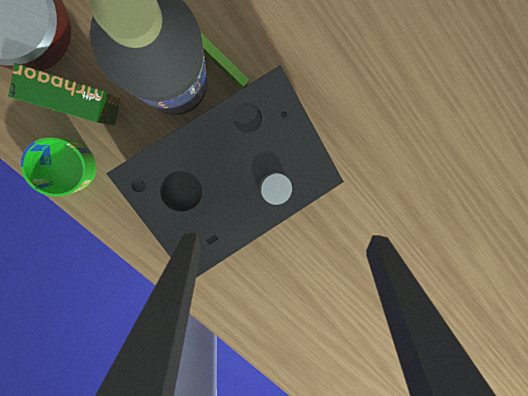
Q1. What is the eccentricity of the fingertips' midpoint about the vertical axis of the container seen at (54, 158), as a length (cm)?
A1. About 17 cm

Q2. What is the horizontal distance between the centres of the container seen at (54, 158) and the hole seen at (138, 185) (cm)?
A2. About 8 cm

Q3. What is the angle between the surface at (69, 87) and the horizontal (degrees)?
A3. About 0 degrees

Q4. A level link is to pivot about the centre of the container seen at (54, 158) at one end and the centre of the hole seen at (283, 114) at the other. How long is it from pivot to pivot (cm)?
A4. About 21 cm

